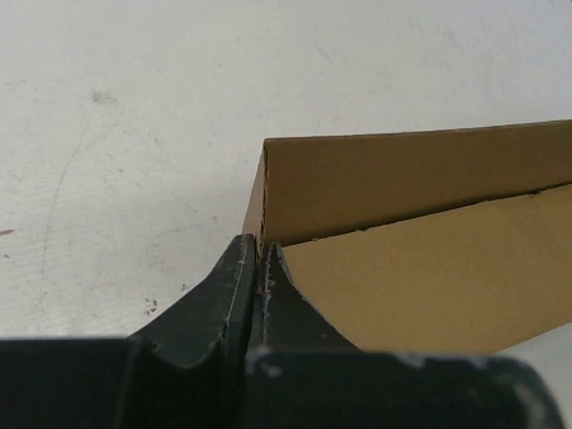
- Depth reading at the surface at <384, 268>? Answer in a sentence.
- The z-distance from the camera to the surface at <384, 268> is 212 millimeters.
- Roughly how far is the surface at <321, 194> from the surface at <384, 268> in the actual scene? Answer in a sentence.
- In the real scene, the surface at <321, 194> and the surface at <384, 268> are separated by 57 millimeters, point to point.
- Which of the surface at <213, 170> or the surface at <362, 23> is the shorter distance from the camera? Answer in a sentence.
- Between the surface at <362, 23> and the surface at <213, 170>, the nearer to the camera turns out to be the surface at <213, 170>.
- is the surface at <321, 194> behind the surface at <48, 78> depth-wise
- No.
